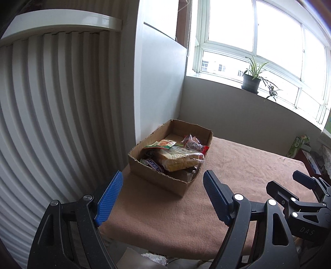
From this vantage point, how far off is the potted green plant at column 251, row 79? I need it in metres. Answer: 0.66
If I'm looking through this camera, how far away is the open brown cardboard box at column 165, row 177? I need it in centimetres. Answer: 25
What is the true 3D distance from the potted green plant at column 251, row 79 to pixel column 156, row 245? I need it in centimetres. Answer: 99
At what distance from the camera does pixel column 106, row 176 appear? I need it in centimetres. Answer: 47
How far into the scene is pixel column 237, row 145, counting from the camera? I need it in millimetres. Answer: 470
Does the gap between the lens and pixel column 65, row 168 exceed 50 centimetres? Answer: no
